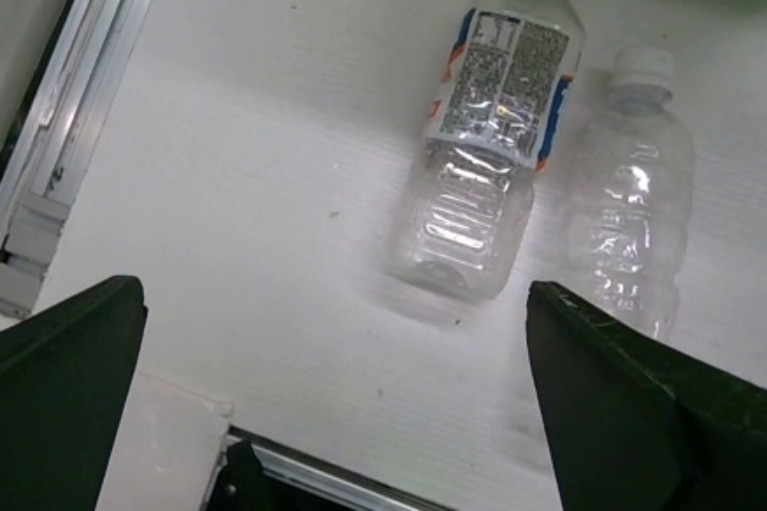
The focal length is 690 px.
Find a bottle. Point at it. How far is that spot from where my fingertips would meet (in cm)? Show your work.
Where the fingertips would meet: pixel (330, 295), depth ~ 14.9 cm
Bottle: pixel (515, 57), depth ~ 33.8 cm
Ahead = object depth - fingertip depth = 33.8 - 14.9 = 18.9 cm
Right of the fingertips ~ 8.4 cm
Down from the fingertips ~ -9.5 cm
Straight-line distance = sqrt(ahead**2 + right**2 + down**2) = sqrt(18.9**2 + 8.4**2 + (-9.5)**2) = 22.8 cm
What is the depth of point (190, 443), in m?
0.388
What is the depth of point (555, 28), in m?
0.338
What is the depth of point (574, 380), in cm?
11.5
